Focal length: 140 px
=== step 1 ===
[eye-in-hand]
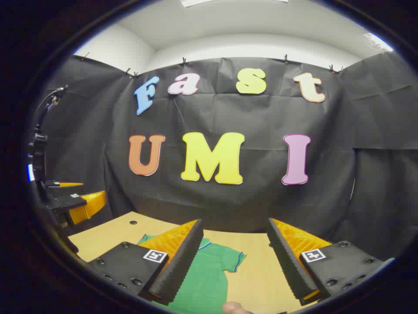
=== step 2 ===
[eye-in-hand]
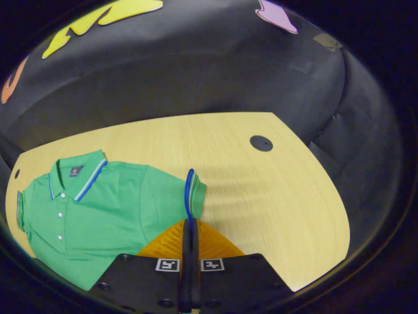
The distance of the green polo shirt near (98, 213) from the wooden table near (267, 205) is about 26.0 centimeters.
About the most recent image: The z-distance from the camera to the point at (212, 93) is 32.5 centimeters.
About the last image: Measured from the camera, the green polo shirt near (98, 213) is 14.2 centimeters away.
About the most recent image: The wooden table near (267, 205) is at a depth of 19.2 centimeters.
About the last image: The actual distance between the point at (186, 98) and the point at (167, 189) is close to 25.1 centimeters.
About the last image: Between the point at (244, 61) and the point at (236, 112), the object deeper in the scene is the point at (236, 112).
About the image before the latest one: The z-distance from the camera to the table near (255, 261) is 42.5 centimeters.
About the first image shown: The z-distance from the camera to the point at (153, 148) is 88.2 centimeters.
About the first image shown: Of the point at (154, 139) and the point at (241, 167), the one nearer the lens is the point at (241, 167).
